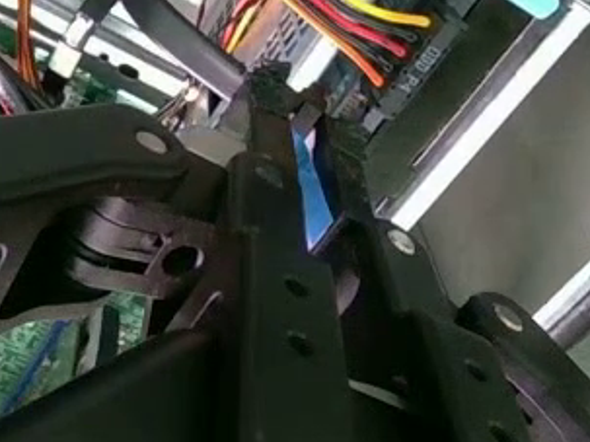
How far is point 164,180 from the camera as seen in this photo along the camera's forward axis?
0.350 feet

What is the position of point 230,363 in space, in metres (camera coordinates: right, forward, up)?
(-0.007, 0.080, -0.015)

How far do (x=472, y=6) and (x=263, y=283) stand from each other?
0.096 meters

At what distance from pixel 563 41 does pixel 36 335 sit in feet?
0.978

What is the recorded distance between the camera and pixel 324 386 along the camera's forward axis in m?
0.080

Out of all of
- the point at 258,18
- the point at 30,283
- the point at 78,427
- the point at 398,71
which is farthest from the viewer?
the point at 258,18

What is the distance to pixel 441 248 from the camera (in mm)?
280

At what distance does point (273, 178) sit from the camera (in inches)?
4.66

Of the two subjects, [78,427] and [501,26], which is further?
[501,26]

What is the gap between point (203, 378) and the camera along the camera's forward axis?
8.2 centimetres

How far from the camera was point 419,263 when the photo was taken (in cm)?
12.3

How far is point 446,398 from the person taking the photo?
88 mm

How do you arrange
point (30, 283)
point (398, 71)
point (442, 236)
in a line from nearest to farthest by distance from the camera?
point (30, 283) → point (398, 71) → point (442, 236)

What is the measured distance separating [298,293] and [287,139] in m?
0.046

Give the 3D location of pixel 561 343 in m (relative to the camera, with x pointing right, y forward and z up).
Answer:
(0.063, 0.191, -0.029)

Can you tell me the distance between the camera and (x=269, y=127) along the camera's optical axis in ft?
0.444

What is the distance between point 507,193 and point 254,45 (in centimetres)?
9.7

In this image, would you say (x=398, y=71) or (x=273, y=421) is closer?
(x=273, y=421)

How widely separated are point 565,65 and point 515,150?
0.032 metres

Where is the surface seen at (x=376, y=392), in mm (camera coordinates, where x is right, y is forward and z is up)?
(10, 94, -20)

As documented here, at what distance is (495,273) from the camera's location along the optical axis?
0.246 m

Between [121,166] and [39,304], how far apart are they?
0.022 metres
